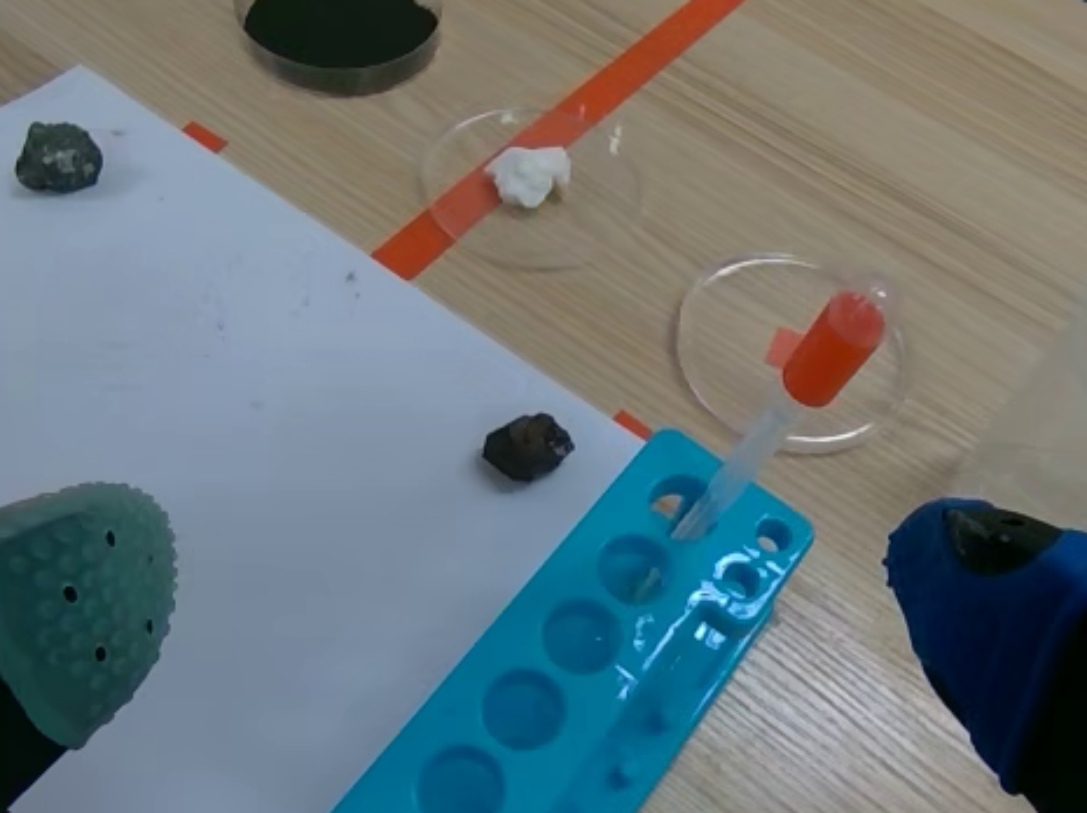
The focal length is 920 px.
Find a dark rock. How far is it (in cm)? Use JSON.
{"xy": [529, 442], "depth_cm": 30.1}
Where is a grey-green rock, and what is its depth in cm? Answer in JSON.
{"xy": [59, 160], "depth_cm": 33.3}
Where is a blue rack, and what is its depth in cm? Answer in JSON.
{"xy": [562, 769], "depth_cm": 20.3}
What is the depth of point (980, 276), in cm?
38.7
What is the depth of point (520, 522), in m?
0.31
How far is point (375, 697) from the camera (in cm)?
27.6
